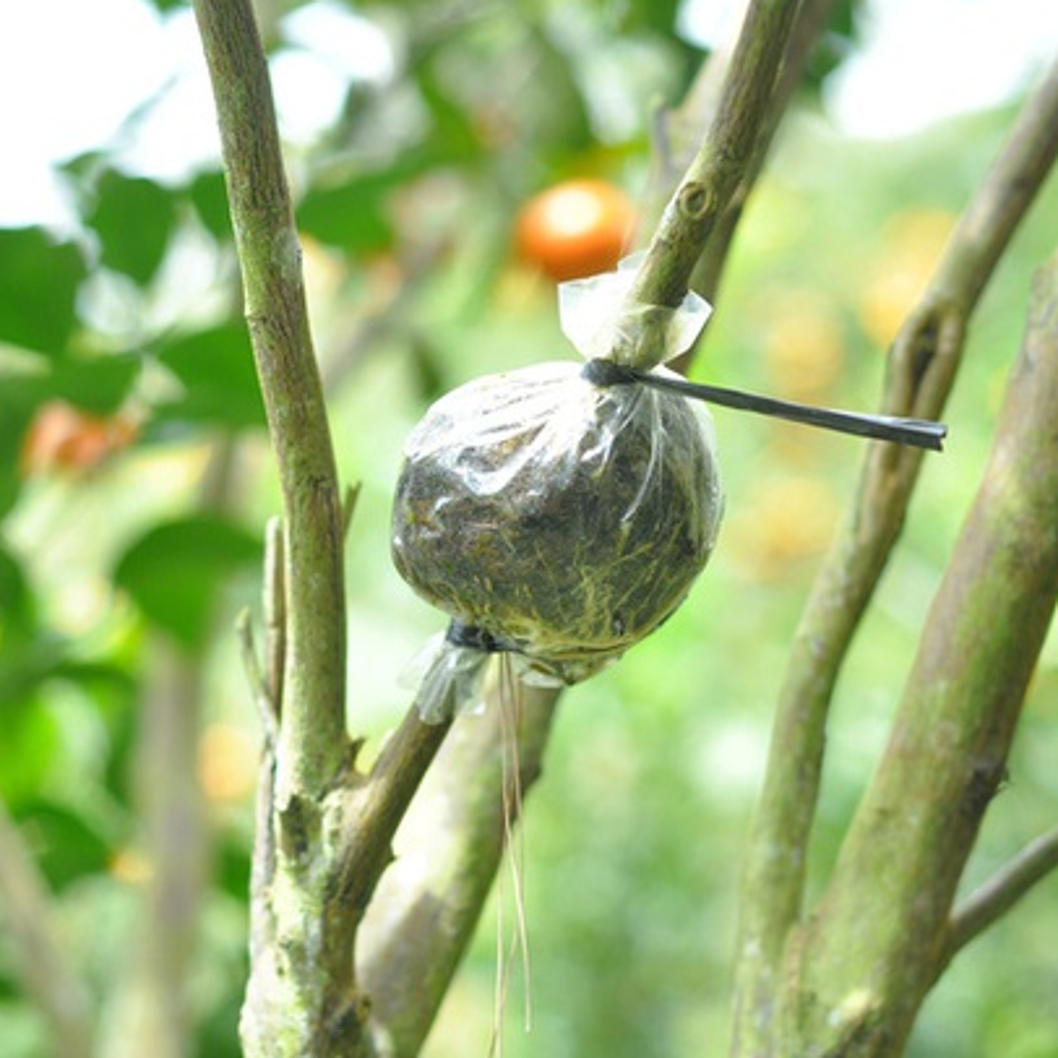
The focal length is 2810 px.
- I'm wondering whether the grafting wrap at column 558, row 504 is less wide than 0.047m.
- no
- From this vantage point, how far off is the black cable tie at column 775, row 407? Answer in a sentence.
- From where the picture was taken, the black cable tie at column 775, row 407 is about 62.7cm away.
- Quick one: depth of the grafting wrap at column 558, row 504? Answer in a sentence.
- From the lens, the grafting wrap at column 558, row 504 is about 63.3cm away.
